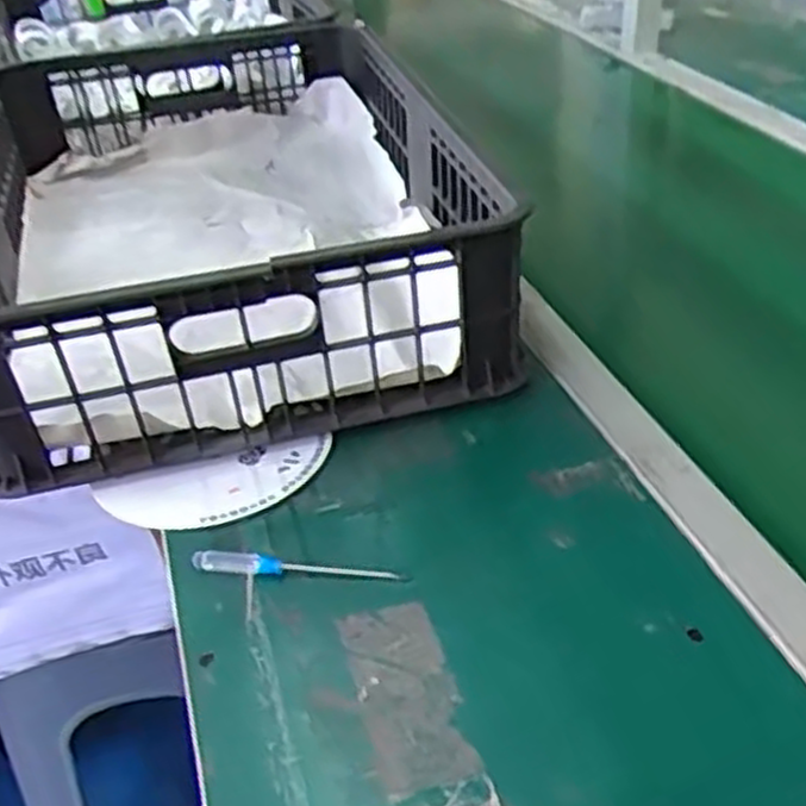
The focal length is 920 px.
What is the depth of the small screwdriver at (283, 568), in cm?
54.9
